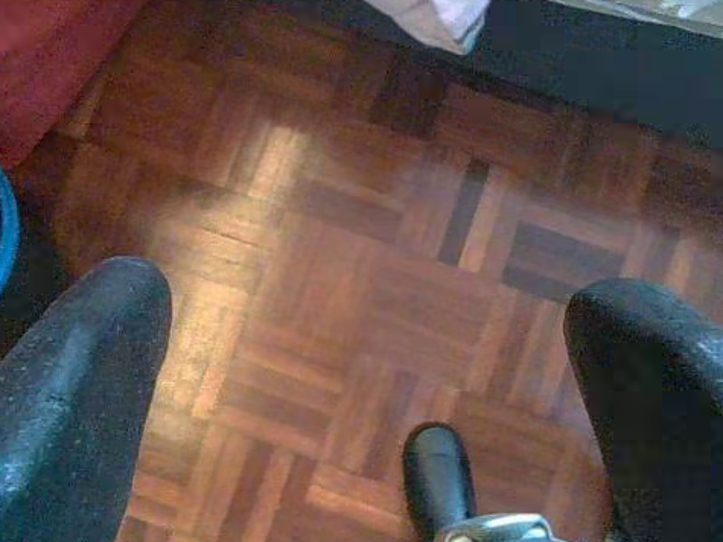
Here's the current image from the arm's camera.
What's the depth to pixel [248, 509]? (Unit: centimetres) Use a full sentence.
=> Pixel [248, 509] lies at roughly 66 cm from the camera.
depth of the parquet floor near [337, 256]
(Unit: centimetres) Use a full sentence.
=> The parquet floor near [337, 256] sits 69 cm from the camera.
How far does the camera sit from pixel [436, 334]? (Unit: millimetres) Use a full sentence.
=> Seen from the camera, pixel [436, 334] lies at a depth of 681 mm.
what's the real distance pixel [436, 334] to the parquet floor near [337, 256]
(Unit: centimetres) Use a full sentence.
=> Between pixel [436, 334] and the parquet floor near [337, 256], the distance is 14 cm.
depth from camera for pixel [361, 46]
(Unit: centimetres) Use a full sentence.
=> Relative to the camera, pixel [361, 46] sits at a depth of 71 cm.
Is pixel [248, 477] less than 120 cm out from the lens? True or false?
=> true
